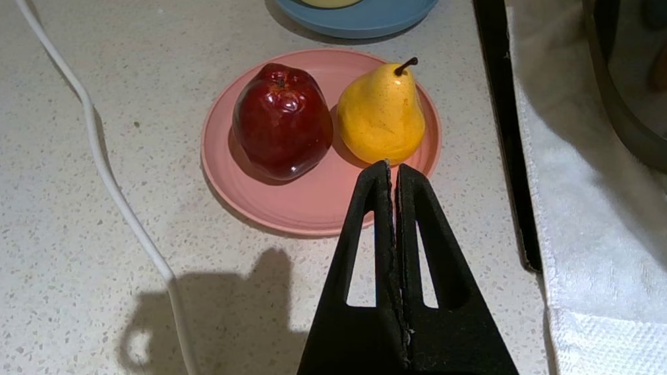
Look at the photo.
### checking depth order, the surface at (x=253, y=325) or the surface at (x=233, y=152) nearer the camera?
surface at (x=253, y=325)

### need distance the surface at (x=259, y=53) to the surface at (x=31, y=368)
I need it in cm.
31.6

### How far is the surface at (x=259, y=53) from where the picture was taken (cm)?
43.0

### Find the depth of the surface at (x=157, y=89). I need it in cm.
39.8

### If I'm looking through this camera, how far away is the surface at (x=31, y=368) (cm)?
26.5

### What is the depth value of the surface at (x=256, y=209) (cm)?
31.9

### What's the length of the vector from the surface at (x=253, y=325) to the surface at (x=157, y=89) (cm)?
24.2

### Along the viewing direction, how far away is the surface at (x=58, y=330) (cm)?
27.8

